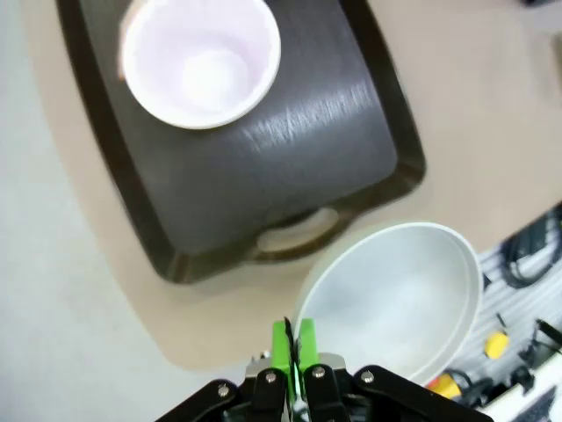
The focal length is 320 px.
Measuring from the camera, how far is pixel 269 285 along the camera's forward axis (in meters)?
0.335

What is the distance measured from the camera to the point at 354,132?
1.018 feet

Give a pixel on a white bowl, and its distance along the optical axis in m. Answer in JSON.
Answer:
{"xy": [394, 298], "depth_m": 0.166}

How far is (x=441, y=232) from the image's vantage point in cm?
14.2

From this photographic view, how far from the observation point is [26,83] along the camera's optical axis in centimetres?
26.6

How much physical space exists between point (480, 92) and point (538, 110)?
156 millimetres

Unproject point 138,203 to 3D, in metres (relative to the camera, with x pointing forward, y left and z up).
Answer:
(0.286, 0.130, 0.014)

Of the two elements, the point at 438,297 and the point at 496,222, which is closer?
the point at 438,297

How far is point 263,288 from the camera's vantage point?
13.20 inches

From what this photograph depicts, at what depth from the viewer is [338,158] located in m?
0.315

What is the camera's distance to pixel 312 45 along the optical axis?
277mm

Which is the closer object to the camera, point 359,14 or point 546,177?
point 359,14

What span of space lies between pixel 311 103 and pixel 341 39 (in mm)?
76

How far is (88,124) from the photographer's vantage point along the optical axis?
0.264 meters

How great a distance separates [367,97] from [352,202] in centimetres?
11.2

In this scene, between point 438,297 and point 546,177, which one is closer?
point 438,297

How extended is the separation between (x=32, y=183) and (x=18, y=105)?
0.324 feet

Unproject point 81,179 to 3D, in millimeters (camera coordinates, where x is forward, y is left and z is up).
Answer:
(277, 193, 38)
